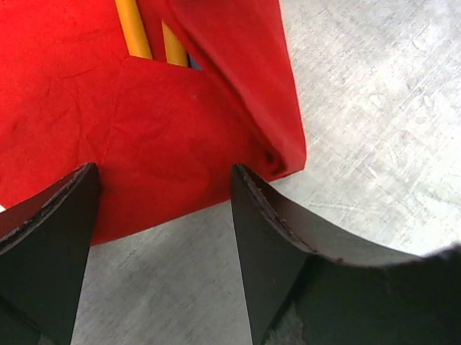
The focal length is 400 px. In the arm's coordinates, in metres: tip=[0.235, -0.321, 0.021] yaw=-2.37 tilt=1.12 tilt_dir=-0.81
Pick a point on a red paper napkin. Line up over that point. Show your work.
Red paper napkin: at (1, 65)
Going straight down, the gripper lands at: (165, 173)
Gap right in the image ≈ -0.068 m
Gap up in the image ≈ 0.043 m
Image right, in the arm's axes = (cos(yaw), sin(yaw)) = (cos(-2.37), sin(-2.37)) = (-0.717, -0.697)
Image up, in the arm's axes = (-sin(yaw), cos(yaw)) = (0.697, -0.717)
Move = gap right × image right + gap up × image up = -0.068 × (-0.717, -0.697) + 0.043 × (0.697, -0.717) = (0.079, 0.017) m
Goal = tip + move = (0.235, -0.321) + (0.079, 0.017) = (0.314, -0.304) m
Length of the move = √(0.079² + 0.017²) = 0.081 m
Already lined up (within 0.02 m)? 0.081 ≥ 0.02, so no
